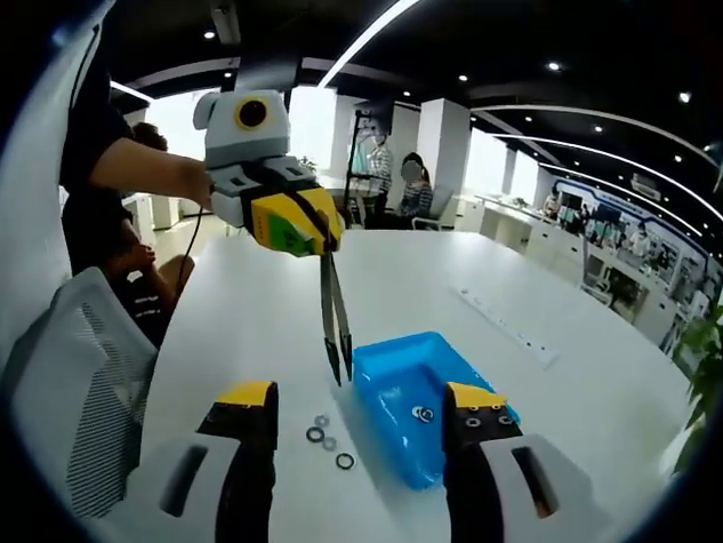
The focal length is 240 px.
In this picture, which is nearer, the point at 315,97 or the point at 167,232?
the point at 167,232

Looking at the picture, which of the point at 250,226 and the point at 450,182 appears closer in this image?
the point at 250,226

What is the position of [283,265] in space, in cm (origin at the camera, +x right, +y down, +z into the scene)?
(-18.2, -1.4, 54.7)

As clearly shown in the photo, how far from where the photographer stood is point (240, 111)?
0.459 feet

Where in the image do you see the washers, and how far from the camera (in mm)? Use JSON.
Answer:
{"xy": [319, 434], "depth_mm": 199}

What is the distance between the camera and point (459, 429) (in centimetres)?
6.5

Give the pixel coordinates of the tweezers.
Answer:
(335, 321)

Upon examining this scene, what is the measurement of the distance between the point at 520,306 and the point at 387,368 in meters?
0.393

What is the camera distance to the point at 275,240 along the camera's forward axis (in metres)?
0.122

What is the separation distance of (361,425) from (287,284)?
328mm

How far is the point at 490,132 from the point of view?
4.324m

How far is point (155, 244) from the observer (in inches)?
97.19

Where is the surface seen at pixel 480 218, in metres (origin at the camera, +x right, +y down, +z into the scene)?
(1.561, -0.700, 2.860)

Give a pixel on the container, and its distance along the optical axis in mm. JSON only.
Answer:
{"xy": [395, 381], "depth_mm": 275}

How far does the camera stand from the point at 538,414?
21.2 centimetres

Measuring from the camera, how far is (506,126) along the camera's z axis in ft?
12.458

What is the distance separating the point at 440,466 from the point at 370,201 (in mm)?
2466

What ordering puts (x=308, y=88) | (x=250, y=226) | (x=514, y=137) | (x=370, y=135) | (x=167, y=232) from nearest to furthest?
(x=250, y=226), (x=370, y=135), (x=167, y=232), (x=308, y=88), (x=514, y=137)

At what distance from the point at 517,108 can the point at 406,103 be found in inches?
88.13

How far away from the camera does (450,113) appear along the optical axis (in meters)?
3.450
